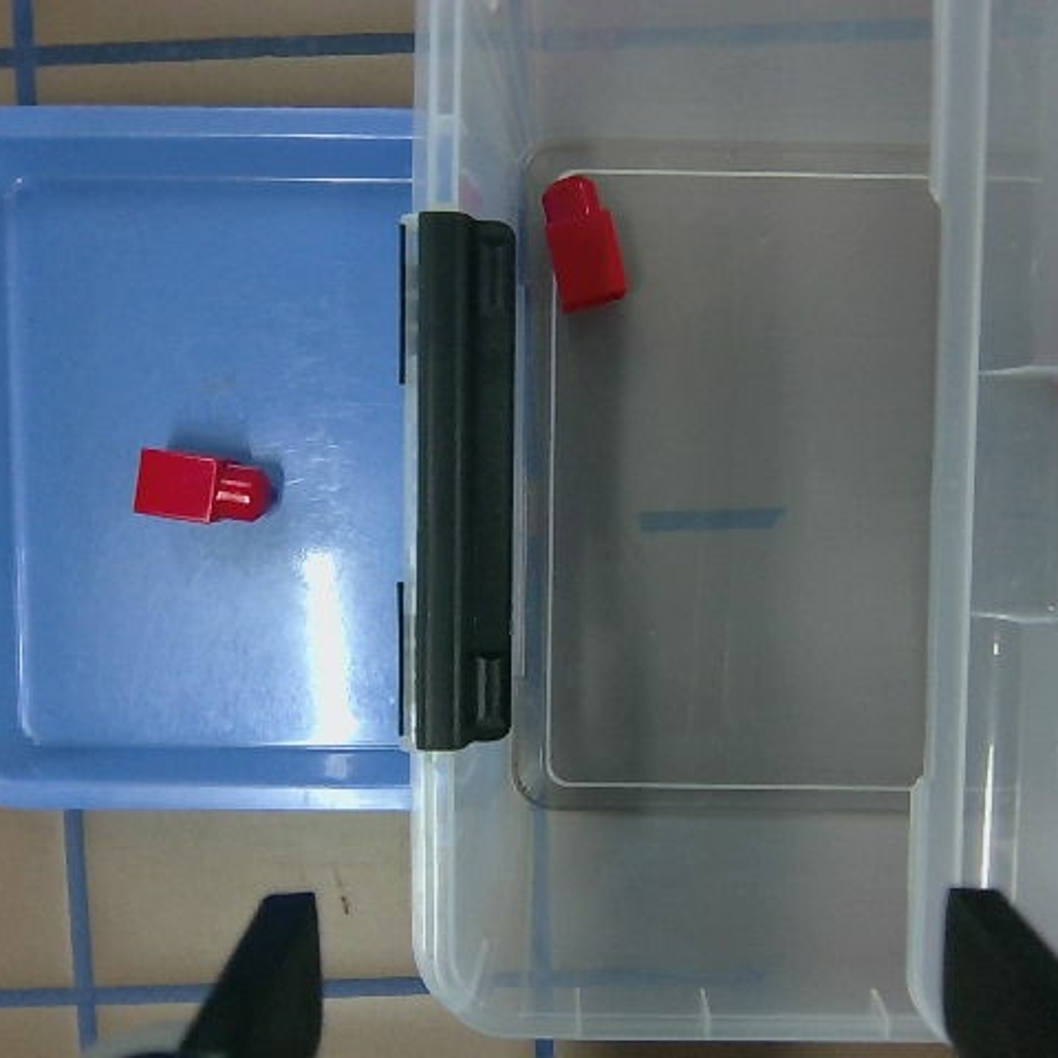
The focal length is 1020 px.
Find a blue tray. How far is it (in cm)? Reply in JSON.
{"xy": [153, 276], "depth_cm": 50.5}
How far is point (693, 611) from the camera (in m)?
0.514
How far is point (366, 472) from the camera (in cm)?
51.1
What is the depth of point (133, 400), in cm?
50.9
